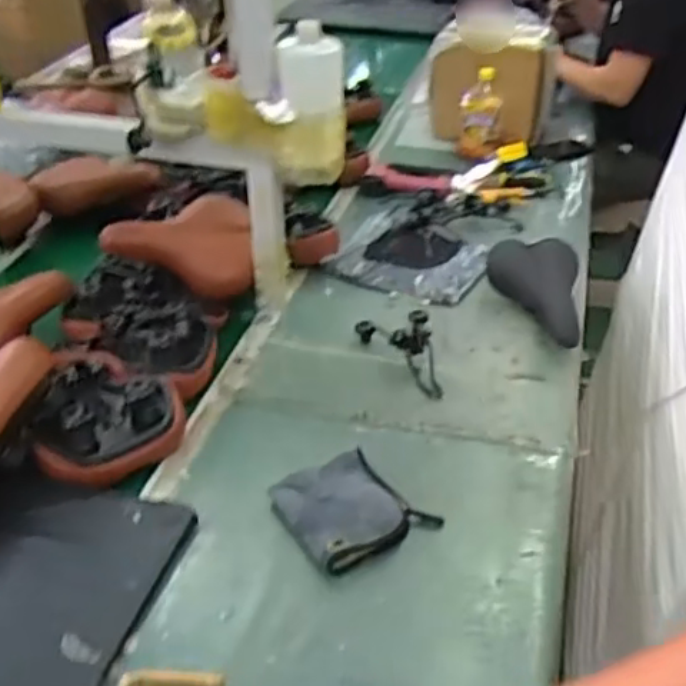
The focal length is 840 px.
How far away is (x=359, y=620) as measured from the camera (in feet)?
3.01

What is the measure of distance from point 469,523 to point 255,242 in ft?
1.95

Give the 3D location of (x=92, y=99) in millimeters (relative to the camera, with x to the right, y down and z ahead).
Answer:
(-638, -623, 2199)

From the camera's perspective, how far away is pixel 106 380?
1.19 metres

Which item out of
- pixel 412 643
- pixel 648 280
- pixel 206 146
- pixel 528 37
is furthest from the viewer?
pixel 528 37

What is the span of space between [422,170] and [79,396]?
0.97 meters

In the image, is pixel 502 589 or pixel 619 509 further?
pixel 619 509

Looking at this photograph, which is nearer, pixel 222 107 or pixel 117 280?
pixel 222 107

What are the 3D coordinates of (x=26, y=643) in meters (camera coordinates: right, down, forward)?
(-0.328, 0.313, 0.897)

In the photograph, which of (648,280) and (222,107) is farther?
(648,280)

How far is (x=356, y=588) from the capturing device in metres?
0.95

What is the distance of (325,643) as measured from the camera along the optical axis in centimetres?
90.0

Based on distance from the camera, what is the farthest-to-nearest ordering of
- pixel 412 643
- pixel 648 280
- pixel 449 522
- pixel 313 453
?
pixel 648 280
pixel 313 453
pixel 449 522
pixel 412 643

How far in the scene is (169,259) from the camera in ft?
4.56

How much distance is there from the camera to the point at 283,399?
123.9cm

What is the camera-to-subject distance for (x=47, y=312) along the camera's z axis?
1.35 m

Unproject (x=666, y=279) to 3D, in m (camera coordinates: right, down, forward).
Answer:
(0.612, -0.120, 1.550)

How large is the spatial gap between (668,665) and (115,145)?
117.6cm

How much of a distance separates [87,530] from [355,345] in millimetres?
504

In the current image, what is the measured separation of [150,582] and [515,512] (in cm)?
44.2

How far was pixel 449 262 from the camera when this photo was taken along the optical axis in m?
1.51

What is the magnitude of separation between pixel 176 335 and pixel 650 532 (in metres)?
0.74

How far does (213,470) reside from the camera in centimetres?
112.2
